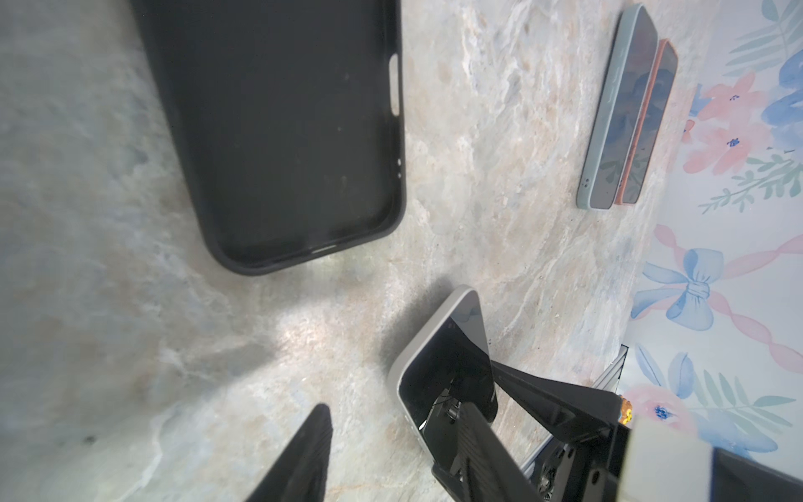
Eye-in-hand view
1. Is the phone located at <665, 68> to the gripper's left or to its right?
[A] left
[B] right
[B]
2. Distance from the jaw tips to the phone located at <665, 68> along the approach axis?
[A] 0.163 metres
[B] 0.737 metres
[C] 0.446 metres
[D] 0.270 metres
[D]
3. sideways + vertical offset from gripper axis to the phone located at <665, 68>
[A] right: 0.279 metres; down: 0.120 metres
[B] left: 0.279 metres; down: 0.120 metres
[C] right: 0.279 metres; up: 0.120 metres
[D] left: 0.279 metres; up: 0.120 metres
[C]
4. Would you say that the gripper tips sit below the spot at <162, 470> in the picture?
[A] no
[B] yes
[A]
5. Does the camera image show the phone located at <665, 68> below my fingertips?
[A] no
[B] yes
[A]
